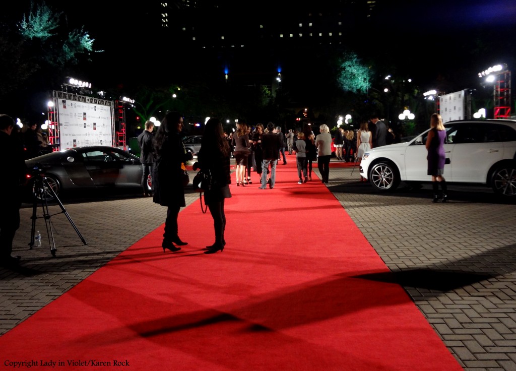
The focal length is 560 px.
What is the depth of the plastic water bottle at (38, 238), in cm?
863.3
